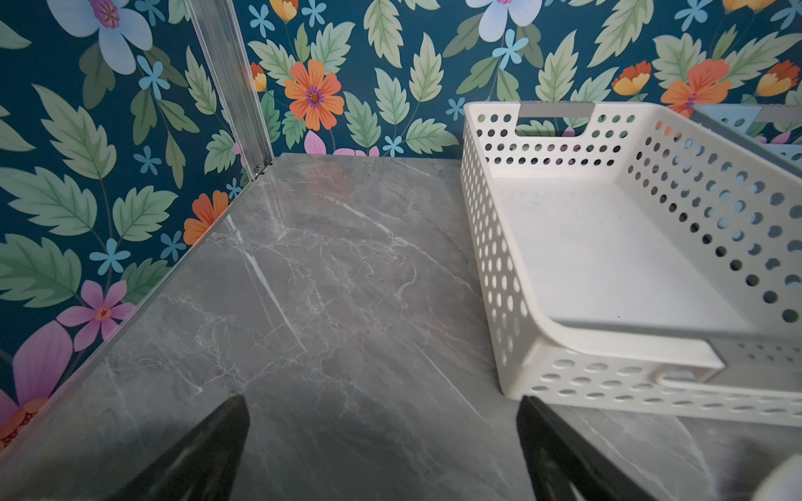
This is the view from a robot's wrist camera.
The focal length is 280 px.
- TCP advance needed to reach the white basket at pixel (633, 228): 199 mm
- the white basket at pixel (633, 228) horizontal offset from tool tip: 248 mm to the right
